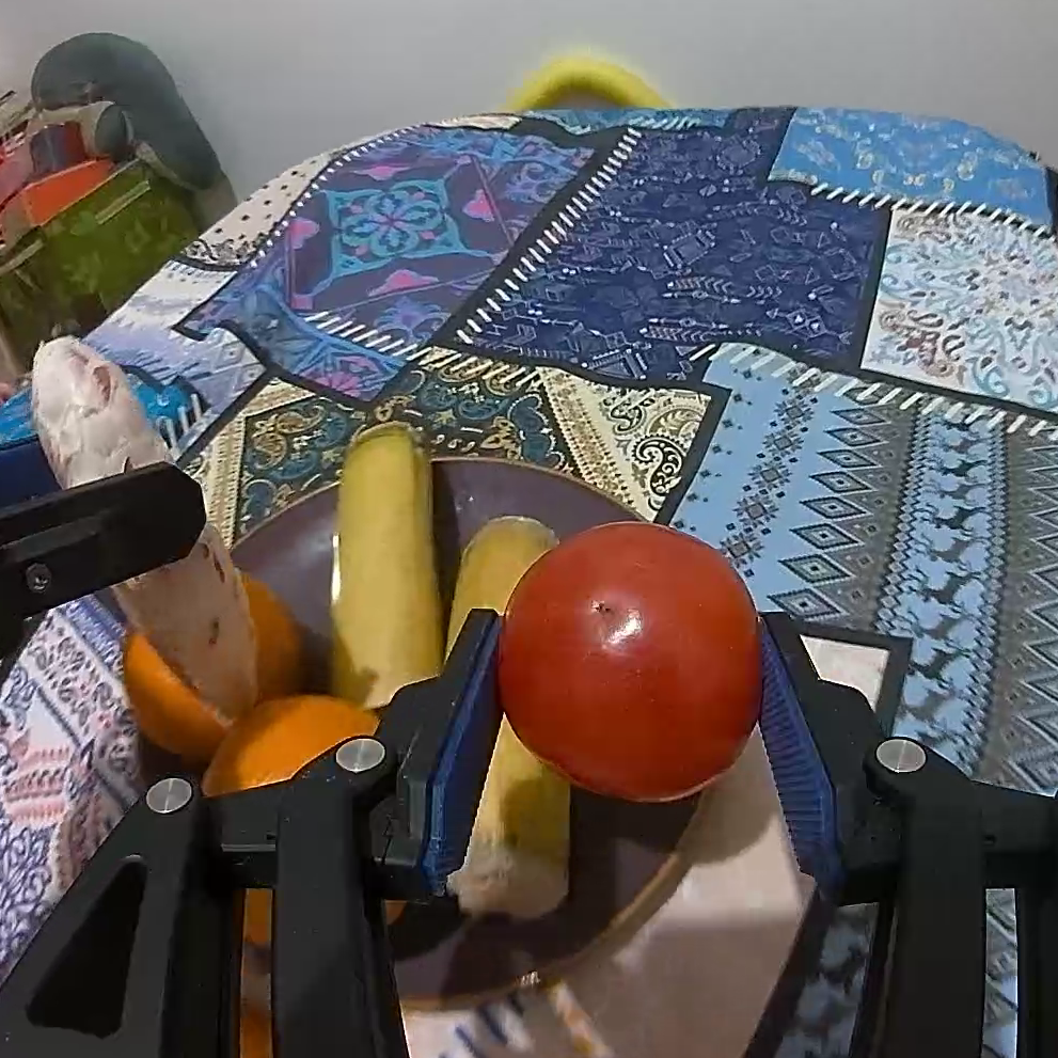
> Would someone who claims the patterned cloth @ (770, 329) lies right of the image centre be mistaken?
no
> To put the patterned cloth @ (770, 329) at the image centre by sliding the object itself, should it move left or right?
left
